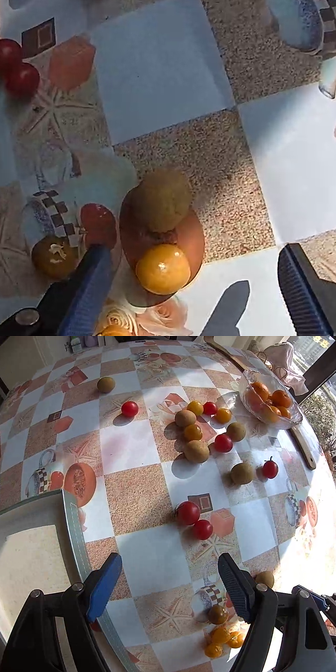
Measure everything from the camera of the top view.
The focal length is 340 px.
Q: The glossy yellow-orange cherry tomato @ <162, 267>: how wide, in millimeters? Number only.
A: 24
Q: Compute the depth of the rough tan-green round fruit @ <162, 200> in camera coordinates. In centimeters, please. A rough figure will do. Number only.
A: 13
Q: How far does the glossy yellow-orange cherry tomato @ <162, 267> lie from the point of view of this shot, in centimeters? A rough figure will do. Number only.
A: 14
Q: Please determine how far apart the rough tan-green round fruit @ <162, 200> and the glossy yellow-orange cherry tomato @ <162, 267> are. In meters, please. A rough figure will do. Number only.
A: 0.03
